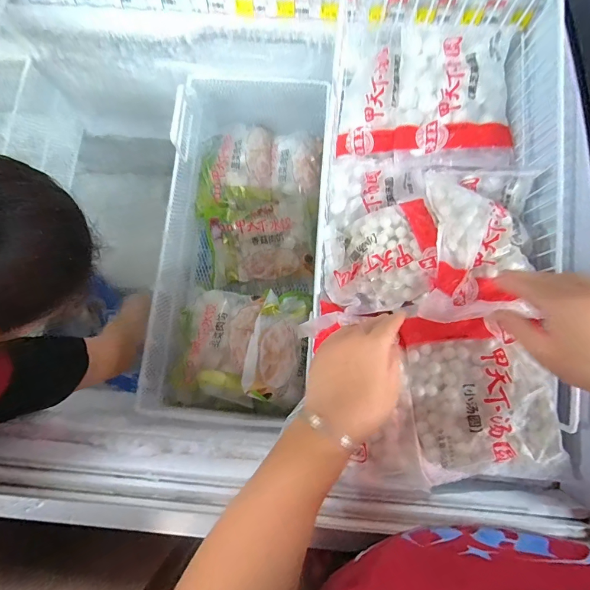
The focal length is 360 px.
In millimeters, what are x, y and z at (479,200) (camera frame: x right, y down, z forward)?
(236, -121, 463)

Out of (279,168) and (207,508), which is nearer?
(207,508)

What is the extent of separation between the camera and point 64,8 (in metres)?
0.618

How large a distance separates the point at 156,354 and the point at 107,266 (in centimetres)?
52.9

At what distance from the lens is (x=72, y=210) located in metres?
0.382

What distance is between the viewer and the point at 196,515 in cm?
38.9

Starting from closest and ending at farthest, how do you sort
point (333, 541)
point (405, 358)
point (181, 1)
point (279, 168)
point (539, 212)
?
point (333, 541)
point (405, 358)
point (539, 212)
point (181, 1)
point (279, 168)

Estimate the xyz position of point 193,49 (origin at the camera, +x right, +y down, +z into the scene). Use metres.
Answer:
(-0.185, -0.449, 0.662)

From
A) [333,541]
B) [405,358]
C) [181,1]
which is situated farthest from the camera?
[181,1]

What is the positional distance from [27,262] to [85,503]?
25.6 centimetres

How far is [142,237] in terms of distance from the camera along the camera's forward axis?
1020mm

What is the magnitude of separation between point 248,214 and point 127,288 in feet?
1.541

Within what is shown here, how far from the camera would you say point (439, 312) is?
41.8 centimetres

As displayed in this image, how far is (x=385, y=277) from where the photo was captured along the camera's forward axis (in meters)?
0.464

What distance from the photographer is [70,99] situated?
0.811 m

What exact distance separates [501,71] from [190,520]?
0.740 m

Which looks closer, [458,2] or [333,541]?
[333,541]

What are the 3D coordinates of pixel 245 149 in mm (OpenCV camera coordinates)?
(-108, -319, 795)

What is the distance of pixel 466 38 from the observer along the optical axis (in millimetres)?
563

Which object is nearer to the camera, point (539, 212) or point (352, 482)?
point (352, 482)

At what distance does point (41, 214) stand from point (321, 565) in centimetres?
44.8

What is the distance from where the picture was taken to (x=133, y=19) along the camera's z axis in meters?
0.624

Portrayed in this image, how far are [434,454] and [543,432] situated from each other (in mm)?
125
